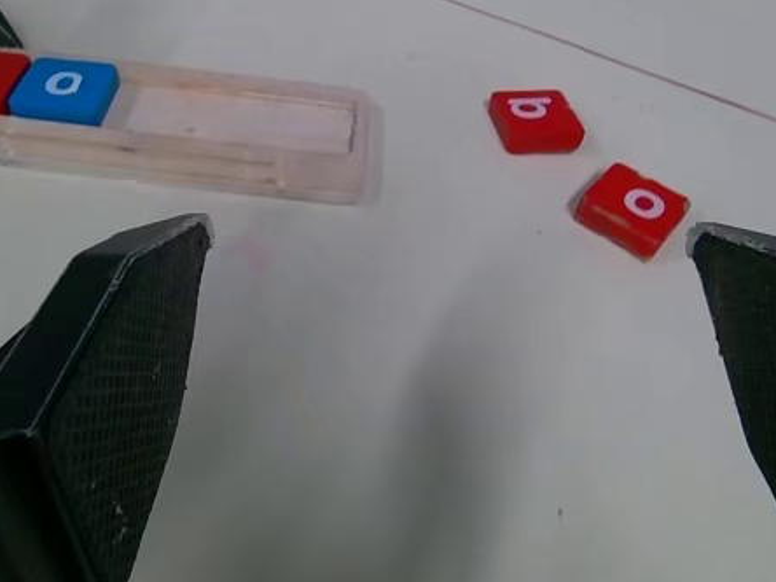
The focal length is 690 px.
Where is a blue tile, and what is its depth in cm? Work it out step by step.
Location: (58, 90)
Opposite edges: (17, 86), (115, 95)
Span in the image = √((115 − 17)² + (95 − 86)²) = 98 px
Real span ≈ 3.4 cm
Distance from the camera = focal length × real span ÷ span in the image = 690 × 3.4 ÷ 98 = 23.9 cm
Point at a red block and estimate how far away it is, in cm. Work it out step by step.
Location: (630, 208)
Opposite edges: (591, 186), (670, 231)
Span in the image = √((670 − 591)² + (231 − 186)²) = 91 px
Real span ≈ 3.0 cm
Distance from the camera = focal length × real span ÷ span in the image = 690 × 3.0 ÷ 91 = 22.7 cm
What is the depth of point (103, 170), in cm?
23.6
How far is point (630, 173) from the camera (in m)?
0.256
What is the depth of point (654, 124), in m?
0.292
